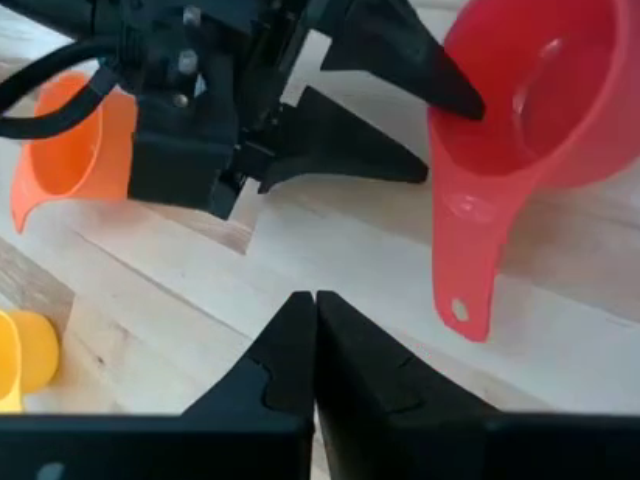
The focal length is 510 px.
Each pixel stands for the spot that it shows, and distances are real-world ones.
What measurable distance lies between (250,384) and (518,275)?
0.606ft

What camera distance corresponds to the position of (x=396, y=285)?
25.2 centimetres

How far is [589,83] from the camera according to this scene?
0.21 m

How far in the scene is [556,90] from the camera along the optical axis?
216 millimetres

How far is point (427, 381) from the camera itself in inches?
2.73

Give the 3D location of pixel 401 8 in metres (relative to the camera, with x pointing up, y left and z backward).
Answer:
(0.086, -0.030, -0.189)

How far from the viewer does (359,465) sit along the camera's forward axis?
0.233 ft

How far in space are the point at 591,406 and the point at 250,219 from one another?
189mm

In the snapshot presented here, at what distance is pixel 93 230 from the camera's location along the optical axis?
374 millimetres

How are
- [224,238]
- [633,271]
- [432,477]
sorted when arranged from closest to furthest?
[432,477] < [633,271] < [224,238]

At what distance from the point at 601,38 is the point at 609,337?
114mm

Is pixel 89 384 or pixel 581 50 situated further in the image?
pixel 89 384

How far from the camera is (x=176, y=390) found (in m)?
0.32

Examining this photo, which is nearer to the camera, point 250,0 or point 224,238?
point 250,0

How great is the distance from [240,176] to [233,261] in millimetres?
77

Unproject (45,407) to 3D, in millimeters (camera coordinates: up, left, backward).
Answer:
(-137, 224, -390)

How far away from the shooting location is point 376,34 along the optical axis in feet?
0.62

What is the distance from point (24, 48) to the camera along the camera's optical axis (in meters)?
0.44

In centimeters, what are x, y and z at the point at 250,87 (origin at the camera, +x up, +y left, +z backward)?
(6.3, 2.9, -20.6)

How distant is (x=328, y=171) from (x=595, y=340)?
13.0 cm

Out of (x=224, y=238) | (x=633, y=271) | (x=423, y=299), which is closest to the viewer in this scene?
(x=633, y=271)

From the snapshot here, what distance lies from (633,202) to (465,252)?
0.07m

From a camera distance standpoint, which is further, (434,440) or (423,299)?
(423,299)
